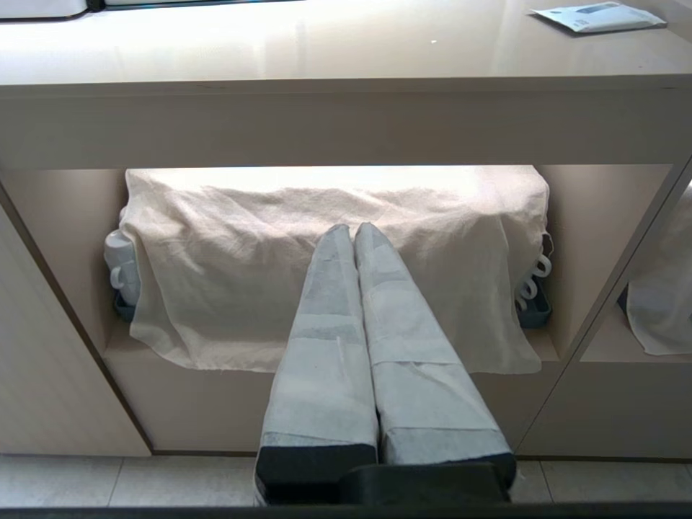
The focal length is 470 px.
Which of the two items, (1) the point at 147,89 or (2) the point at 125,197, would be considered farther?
(2) the point at 125,197

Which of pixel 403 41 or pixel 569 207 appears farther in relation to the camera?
pixel 569 207

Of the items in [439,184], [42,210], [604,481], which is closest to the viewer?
[42,210]

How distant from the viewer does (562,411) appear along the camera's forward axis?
0.940 meters

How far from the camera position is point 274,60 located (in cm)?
50.3

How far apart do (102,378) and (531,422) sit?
2.736ft

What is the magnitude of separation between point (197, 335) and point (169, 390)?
5.83 inches

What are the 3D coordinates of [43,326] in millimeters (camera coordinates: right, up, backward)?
(-484, -108, -713)

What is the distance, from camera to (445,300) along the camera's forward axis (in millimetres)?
798

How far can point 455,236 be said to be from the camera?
2.515ft

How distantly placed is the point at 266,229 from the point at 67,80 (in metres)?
0.375

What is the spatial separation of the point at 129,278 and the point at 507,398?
725mm

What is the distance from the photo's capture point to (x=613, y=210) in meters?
0.678

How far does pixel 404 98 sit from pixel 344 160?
94 millimetres

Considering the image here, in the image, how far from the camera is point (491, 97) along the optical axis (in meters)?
0.487

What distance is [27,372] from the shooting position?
31.55 inches

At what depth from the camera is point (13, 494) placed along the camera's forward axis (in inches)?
38.92

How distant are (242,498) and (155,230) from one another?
2.060 ft

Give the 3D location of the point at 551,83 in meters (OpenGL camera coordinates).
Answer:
(0.203, 0.175, -0.480)

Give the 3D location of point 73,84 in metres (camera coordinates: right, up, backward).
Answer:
(-0.279, 0.179, -0.460)

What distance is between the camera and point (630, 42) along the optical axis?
21.34 inches

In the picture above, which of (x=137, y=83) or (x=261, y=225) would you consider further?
(x=261, y=225)

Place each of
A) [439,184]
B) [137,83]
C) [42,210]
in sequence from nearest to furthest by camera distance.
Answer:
1. [137,83]
2. [42,210]
3. [439,184]
